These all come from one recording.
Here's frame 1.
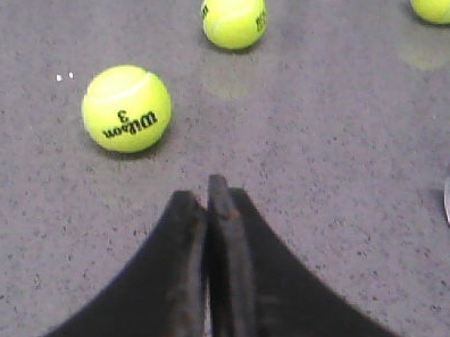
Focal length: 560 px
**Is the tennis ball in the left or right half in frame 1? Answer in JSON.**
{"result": "left"}

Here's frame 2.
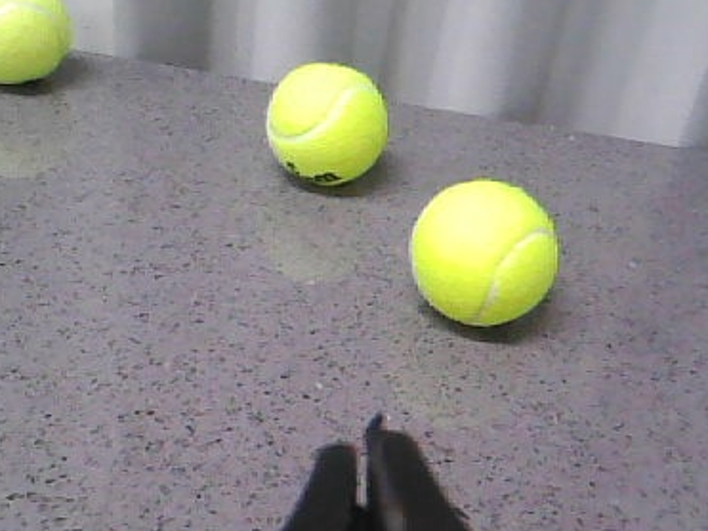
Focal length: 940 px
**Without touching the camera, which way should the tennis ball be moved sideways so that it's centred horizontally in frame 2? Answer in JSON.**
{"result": "left"}

